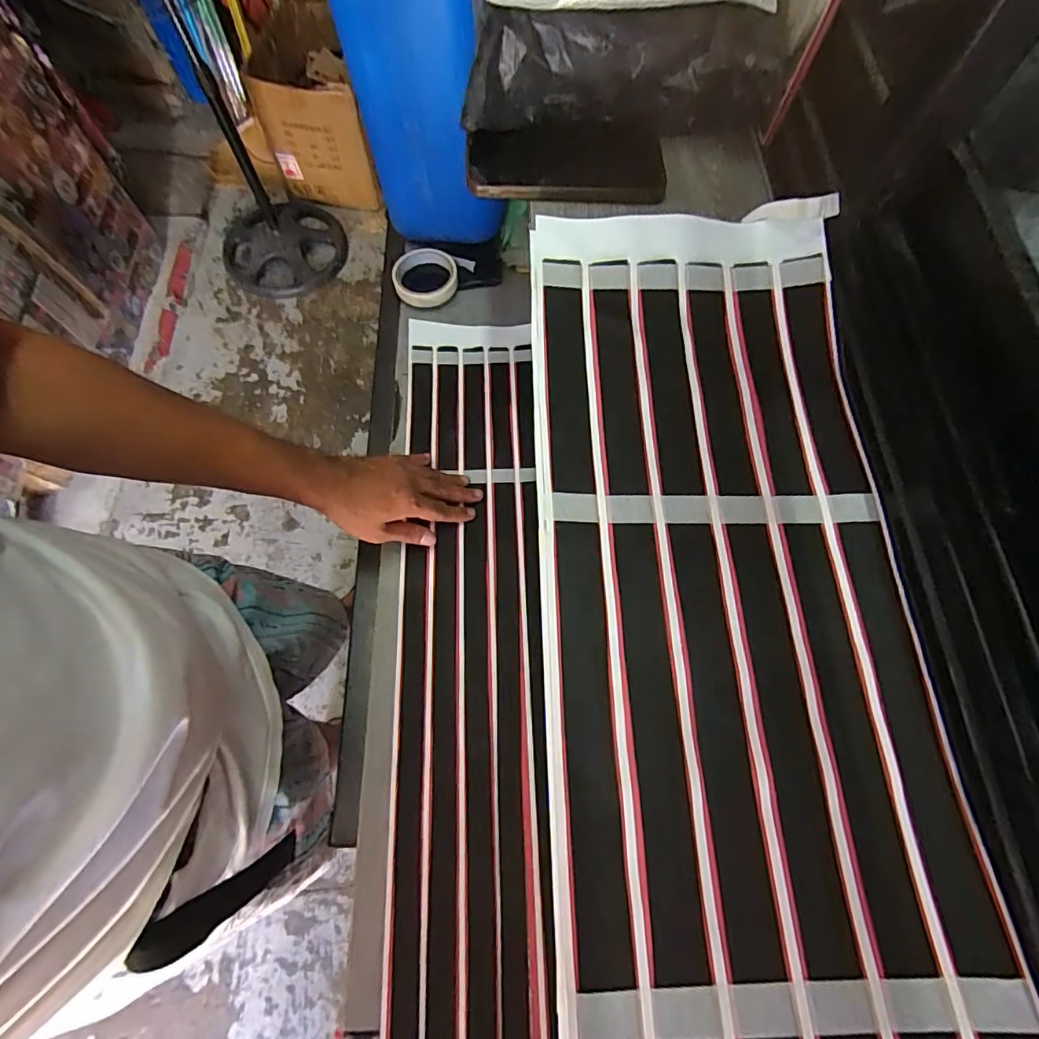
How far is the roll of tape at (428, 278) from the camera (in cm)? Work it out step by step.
Opposite edges: (391, 278), (458, 278)
Actual size ≈ 9.8 cm
Size in pixels = 458 - 391 = 67 px
Focal length ≈ 530 px
Distance = focal length × actual size / size in pixels = 530 × 9.8 / 67 = 77.5 cm
